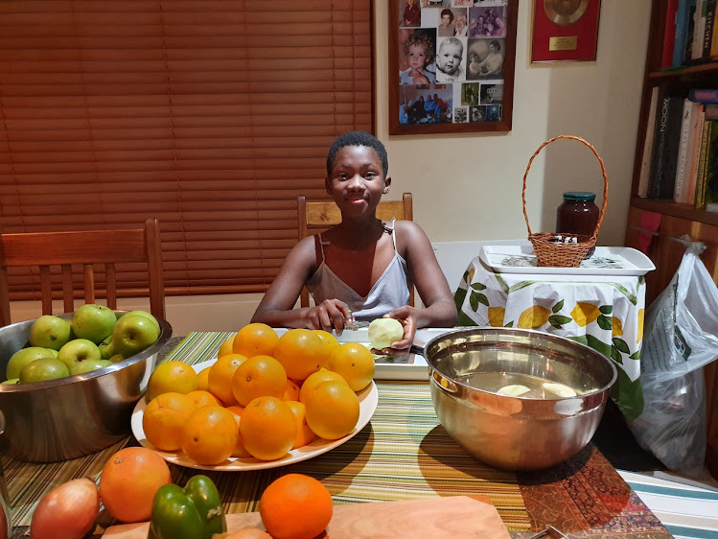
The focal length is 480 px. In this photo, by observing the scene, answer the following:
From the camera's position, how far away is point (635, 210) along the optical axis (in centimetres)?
213

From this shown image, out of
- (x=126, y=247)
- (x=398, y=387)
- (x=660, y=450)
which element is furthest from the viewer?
(x=660, y=450)

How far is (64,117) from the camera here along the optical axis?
209 centimetres

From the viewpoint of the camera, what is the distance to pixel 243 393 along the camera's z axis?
64cm

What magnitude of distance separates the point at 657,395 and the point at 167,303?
206cm

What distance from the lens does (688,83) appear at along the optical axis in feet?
6.46

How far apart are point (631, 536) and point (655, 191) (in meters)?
1.93

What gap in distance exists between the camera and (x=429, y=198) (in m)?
2.18

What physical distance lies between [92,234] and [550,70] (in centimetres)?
189

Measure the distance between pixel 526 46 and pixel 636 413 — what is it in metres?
1.51

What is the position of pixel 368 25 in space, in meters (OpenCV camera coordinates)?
(0.04, -1.04, 2.03)

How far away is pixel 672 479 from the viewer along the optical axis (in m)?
1.63

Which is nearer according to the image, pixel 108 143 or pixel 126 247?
pixel 126 247

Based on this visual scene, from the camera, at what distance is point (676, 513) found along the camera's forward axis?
3.36 feet

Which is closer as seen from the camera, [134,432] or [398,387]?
[134,432]

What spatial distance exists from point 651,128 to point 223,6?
1.87 meters

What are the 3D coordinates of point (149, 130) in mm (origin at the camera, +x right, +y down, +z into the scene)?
(-926, -611, 2106)

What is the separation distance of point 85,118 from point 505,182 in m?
1.89

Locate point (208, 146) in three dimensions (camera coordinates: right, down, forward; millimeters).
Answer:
(-672, -550, 2132)

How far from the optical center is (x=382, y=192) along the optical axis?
1.35 m

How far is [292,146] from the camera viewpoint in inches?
84.5

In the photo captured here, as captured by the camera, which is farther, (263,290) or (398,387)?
(263,290)

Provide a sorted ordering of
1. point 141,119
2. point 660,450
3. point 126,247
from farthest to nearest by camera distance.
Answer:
point 141,119 > point 660,450 > point 126,247
